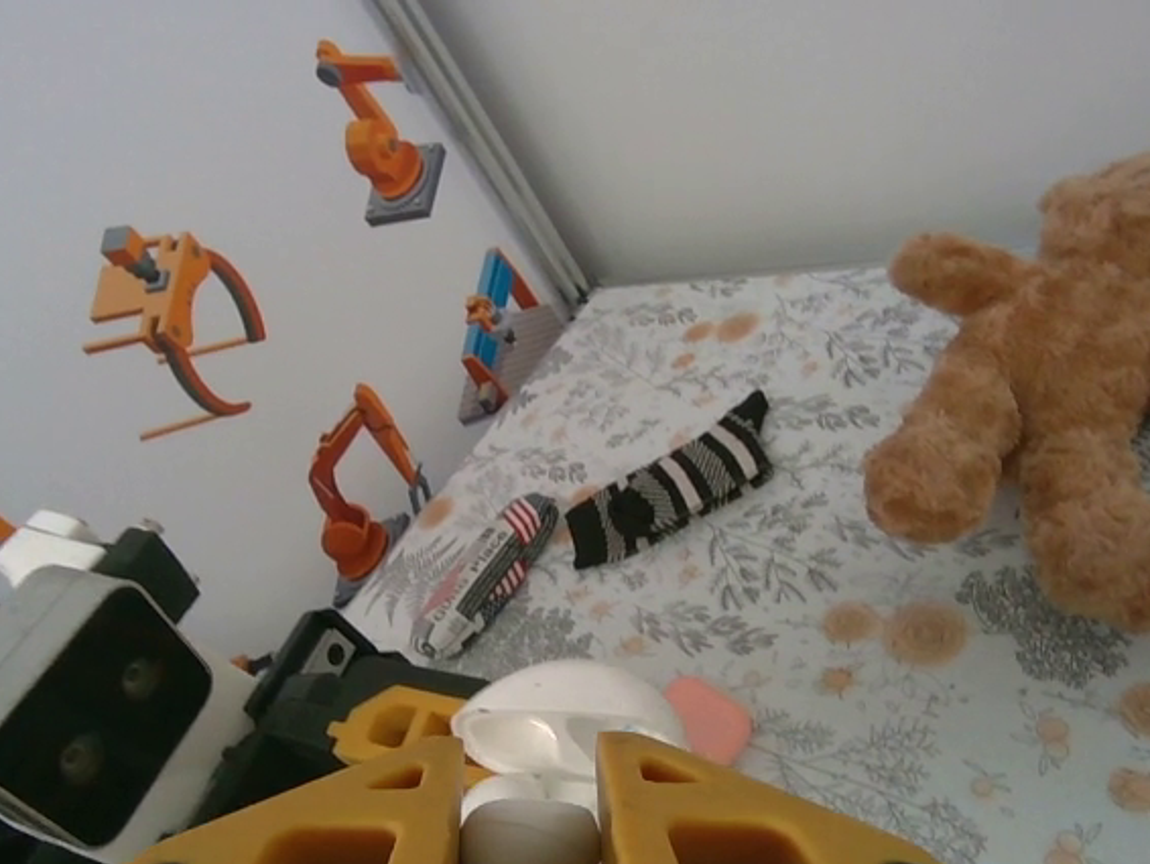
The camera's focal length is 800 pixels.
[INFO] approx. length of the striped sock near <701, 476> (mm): 161
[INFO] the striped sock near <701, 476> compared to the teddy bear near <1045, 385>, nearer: teddy bear
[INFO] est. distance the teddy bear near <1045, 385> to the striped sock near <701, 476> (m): 0.232
